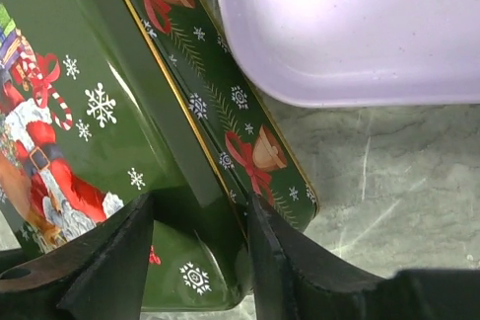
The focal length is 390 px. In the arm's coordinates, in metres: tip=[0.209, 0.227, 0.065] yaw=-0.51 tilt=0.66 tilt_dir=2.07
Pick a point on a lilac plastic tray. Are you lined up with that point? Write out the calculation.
Lilac plastic tray: pixel (344, 12)
Where the gripper would land, going straight down: (198, 204)
Gap right in the picture ≈ 0.028 m
Gap up in the picture ≈ 0.065 m
Picture right, in the arm's axes = (cos(yaw), sin(yaw)) = (cos(-0.51), sin(-0.51)) = (0.873, -0.488)
Picture up, in the arm's axes = (-sin(yaw), cos(yaw)) = (0.488, 0.873)
Move = gap right × picture right + gap up × picture up = 0.028 × (0.873, -0.488) + 0.065 × (0.488, 0.873) = (0.056, 0.043) m
New position = tip + move = (0.209, 0.227) + (0.056, 0.043) = (0.265, 0.270) m
Length of the move = √(0.056² + 0.043²) = 0.071 m
Lined up (within 0.02 m)? 0.071 ≥ 0.02, so no
